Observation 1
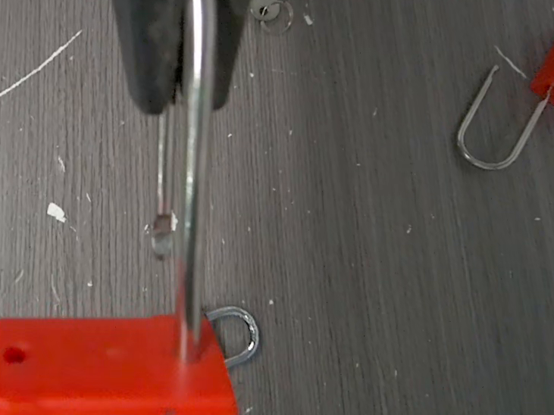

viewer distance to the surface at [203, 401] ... 3.0 in
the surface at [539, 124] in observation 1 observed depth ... 13.7 in
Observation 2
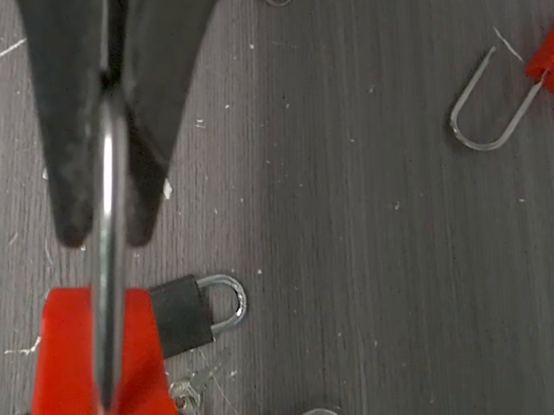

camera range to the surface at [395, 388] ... 12.2 in
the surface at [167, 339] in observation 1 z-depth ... 3.3 in
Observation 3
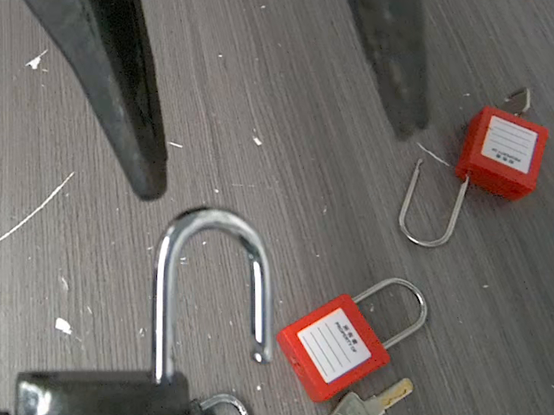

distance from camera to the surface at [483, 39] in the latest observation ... 17.7 in
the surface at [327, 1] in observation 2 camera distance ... 12.2 in
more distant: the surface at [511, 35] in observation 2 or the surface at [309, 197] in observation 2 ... the surface at [511, 35] in observation 2
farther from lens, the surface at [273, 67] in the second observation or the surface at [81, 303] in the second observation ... the surface at [273, 67] in the second observation
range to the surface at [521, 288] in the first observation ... 13.0 in
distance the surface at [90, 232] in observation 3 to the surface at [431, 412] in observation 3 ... 8.6 in
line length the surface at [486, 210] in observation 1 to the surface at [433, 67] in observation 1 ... 3.1 in
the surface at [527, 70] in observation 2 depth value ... 13.7 in
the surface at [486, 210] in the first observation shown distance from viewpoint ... 13.0 in
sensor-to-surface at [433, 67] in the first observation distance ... 13.1 in
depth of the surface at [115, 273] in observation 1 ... 10.2 in
